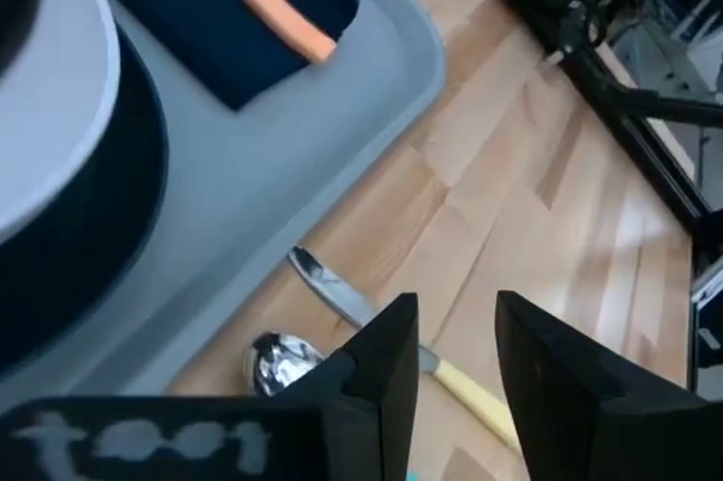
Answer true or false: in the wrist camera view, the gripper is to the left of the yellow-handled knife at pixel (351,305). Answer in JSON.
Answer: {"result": "false"}
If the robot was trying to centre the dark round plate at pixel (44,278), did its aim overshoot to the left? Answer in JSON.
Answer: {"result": "no"}
